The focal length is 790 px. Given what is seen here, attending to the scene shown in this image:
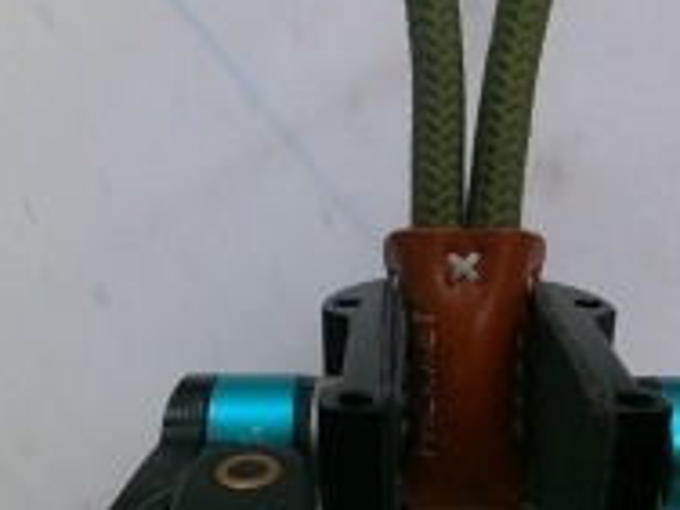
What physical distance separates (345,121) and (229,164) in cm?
3.1

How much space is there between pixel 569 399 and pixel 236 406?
0.036 meters

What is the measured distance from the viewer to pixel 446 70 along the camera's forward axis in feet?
0.346

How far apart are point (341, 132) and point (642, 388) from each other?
0.447 feet

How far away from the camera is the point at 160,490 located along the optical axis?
0.077m

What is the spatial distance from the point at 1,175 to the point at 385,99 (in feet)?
0.340

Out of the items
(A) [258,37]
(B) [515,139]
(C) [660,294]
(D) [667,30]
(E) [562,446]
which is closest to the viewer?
(E) [562,446]

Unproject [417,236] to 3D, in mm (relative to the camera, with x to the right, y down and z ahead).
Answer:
(11, -2, 107)

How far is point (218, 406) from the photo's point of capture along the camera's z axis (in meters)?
0.084

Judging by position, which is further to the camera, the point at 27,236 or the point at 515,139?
the point at 27,236

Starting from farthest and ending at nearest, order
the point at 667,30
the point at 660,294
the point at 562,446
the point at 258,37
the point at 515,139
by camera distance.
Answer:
the point at 258,37
the point at 667,30
the point at 660,294
the point at 515,139
the point at 562,446

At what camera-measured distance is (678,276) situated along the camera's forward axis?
172 mm

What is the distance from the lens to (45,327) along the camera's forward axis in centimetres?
19.6

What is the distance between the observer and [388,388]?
81mm

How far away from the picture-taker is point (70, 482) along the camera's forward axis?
0.586 feet

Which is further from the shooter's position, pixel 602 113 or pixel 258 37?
pixel 258 37

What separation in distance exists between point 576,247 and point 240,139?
8.9 cm

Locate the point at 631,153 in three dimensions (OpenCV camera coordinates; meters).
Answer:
(0.070, -0.024, 0.185)

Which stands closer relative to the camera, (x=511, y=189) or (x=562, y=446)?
(x=562, y=446)

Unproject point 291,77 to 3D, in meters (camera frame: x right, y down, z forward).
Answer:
(-0.012, -0.046, 0.211)

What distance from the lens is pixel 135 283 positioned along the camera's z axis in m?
0.196

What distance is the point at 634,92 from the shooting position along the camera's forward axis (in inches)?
7.53

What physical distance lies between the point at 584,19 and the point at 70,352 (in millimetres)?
153
